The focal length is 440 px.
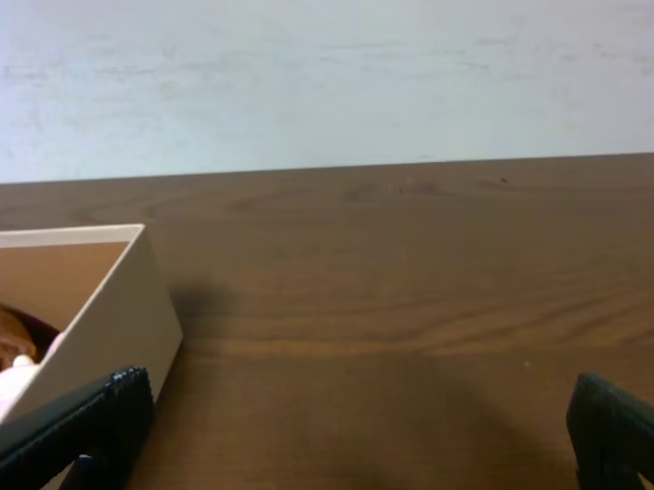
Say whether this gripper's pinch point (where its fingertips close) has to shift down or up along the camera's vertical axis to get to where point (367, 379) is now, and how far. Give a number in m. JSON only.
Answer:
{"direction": "down", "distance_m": 0.057}

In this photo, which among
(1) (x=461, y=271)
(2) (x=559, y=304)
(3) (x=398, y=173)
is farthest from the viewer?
(3) (x=398, y=173)

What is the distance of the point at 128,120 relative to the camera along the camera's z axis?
588 mm

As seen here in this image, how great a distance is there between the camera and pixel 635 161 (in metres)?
0.565

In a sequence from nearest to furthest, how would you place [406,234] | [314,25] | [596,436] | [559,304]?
1. [596,436]
2. [559,304]
3. [406,234]
4. [314,25]

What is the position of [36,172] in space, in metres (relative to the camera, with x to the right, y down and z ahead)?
(-0.404, -0.102, 0.636)

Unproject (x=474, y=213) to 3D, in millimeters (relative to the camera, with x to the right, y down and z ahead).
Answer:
(164, -36, 481)

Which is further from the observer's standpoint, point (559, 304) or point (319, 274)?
point (319, 274)

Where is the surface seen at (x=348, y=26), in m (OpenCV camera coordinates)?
(0.025, -0.256, 0.514)

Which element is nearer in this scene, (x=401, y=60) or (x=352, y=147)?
(x=401, y=60)

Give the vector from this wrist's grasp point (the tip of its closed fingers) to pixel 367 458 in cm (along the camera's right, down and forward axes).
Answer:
(1.8, 8.8, 15.8)

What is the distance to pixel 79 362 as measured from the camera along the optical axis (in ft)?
0.701

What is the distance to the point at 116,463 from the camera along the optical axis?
0.288 feet

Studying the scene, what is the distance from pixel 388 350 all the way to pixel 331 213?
0.220 meters

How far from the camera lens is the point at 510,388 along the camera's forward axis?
282 millimetres

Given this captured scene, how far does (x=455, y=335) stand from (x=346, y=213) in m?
0.218

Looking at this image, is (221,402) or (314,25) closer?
(221,402)

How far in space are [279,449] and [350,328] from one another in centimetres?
10.8

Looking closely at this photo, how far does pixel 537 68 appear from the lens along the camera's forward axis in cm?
53.0

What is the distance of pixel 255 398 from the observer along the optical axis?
296 millimetres

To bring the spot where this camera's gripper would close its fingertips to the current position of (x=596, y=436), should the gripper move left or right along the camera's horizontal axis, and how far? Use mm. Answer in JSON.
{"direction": "right", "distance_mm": 46}

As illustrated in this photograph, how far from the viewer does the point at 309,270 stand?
1.357ft

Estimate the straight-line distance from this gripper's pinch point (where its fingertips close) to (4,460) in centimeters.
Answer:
5.9

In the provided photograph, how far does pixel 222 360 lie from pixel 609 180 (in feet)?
1.631

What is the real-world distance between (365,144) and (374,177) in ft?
0.163

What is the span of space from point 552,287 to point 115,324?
327 mm

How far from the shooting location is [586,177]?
532 millimetres
